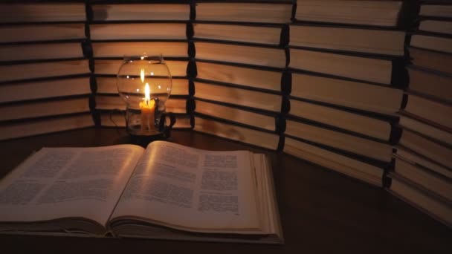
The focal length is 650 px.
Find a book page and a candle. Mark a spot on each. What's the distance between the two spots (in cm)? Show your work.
Book page: pixel (192, 190), depth ≈ 95.0 cm
Candle: pixel (147, 111), depth ≈ 115.7 cm
Difference across the image ≈ 15.2 cm
Depth difference = 115.7 - 95.0 = 20.7 cm
Distance = √(difference across the image² + depth difference²) = √(15.2² + 20.7²) = 25.7 cm
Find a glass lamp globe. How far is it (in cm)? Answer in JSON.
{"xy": [144, 93], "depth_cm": 121.6}
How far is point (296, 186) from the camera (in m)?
1.036
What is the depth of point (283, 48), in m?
1.099
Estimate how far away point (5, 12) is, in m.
1.125
